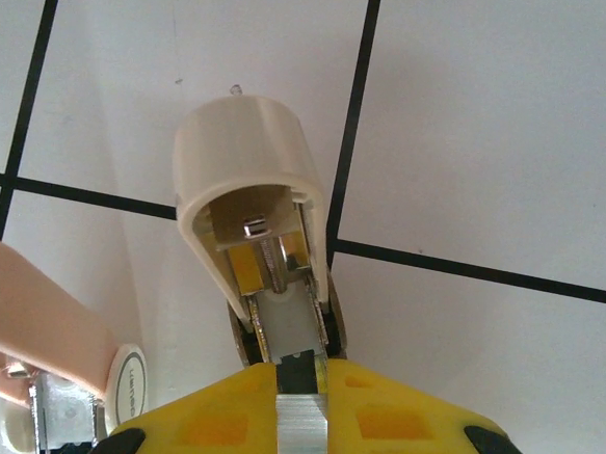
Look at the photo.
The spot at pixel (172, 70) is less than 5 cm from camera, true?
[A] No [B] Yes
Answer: [A] No
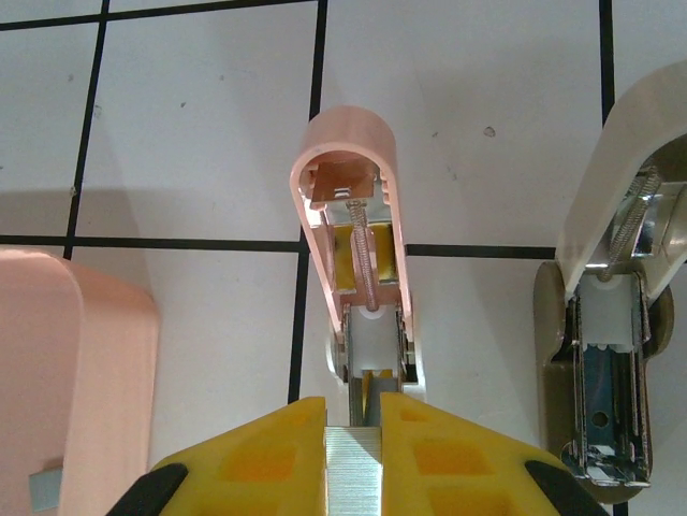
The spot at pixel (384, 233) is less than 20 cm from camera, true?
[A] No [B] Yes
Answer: [B] Yes
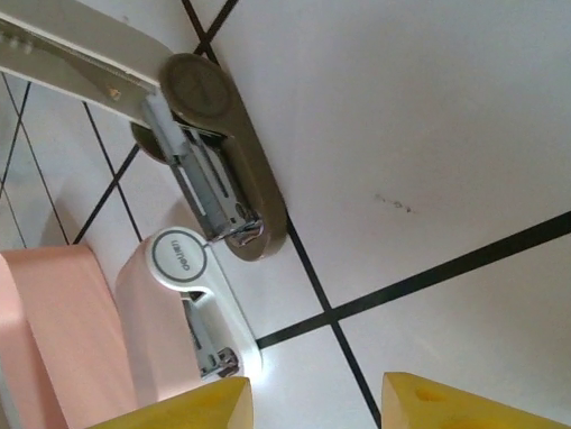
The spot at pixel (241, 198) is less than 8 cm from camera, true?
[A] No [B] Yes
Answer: [A] No
